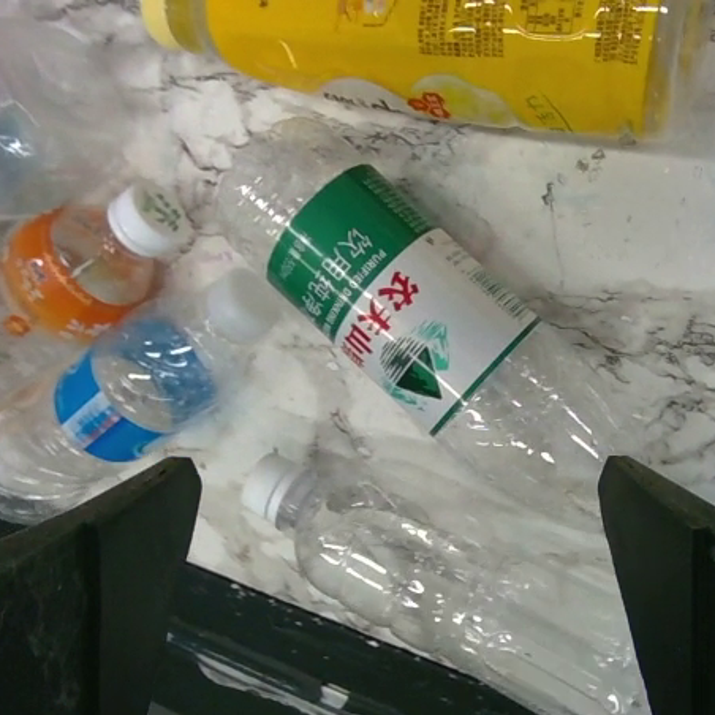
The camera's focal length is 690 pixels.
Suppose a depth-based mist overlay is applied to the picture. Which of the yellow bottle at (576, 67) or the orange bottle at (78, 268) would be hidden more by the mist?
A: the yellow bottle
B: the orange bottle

B

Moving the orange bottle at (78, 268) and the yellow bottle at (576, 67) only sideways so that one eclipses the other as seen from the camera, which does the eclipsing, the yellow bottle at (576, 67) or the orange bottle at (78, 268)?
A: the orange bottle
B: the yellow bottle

B

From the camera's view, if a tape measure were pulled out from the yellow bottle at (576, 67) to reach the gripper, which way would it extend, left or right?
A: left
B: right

A

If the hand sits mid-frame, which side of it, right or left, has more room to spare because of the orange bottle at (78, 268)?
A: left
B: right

B

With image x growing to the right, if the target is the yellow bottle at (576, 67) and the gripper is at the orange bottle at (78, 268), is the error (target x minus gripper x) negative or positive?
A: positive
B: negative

A

